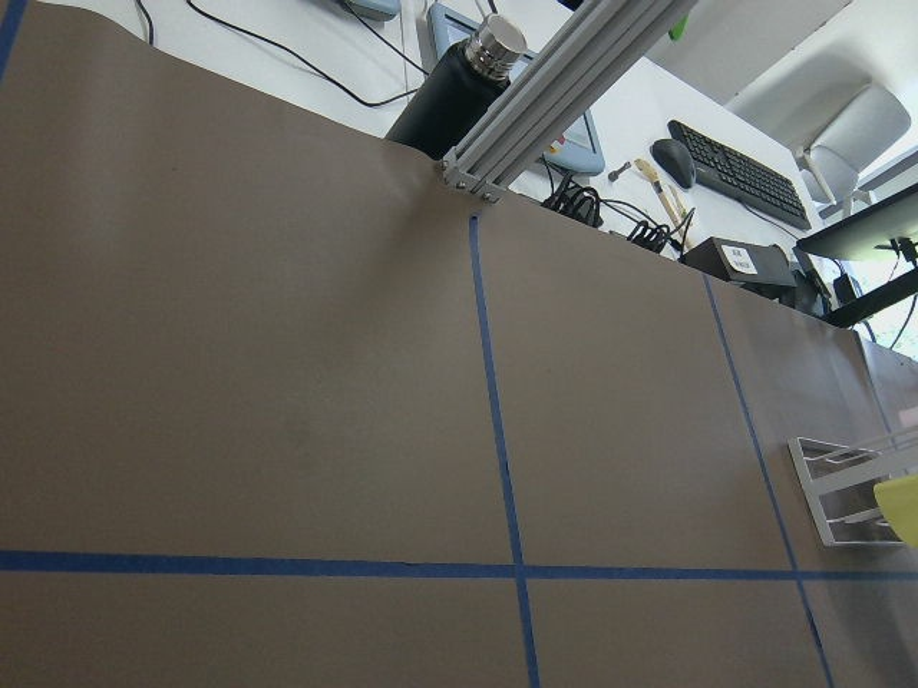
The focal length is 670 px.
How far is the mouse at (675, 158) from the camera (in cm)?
126.1
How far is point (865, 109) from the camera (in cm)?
224.2
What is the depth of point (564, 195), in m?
0.875
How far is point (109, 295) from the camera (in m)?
0.423
